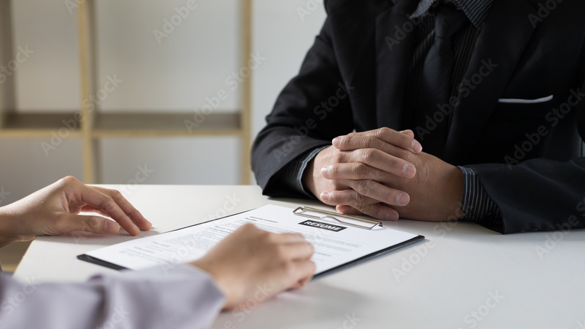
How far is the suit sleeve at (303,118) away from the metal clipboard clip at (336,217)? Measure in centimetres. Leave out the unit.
31.4
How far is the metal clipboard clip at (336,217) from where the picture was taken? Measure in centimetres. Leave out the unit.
99.7
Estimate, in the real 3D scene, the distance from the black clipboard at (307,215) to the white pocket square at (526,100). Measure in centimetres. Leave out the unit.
36.3
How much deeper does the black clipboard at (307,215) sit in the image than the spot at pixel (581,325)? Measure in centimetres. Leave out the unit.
25.3
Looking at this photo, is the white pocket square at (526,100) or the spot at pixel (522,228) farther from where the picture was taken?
white pocket square at (526,100)
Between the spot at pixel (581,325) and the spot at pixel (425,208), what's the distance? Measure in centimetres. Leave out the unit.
28.0
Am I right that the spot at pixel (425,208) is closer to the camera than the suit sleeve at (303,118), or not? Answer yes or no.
Yes.
